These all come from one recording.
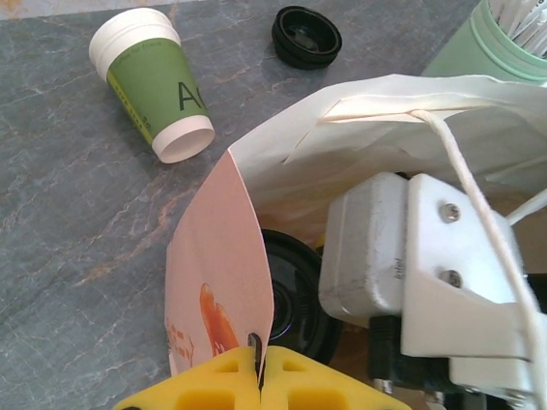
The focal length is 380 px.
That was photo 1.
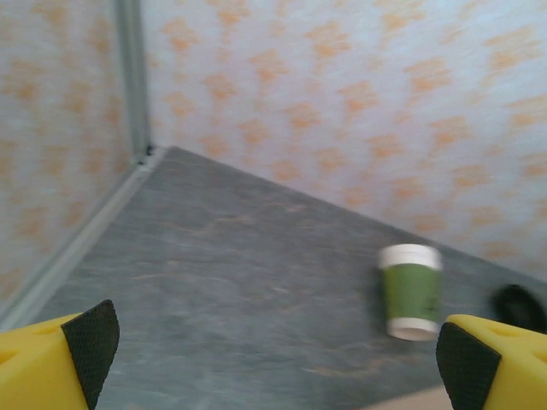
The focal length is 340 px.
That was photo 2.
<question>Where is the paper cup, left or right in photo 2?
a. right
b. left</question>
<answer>a.</answer>
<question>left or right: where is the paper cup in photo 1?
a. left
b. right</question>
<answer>a.</answer>
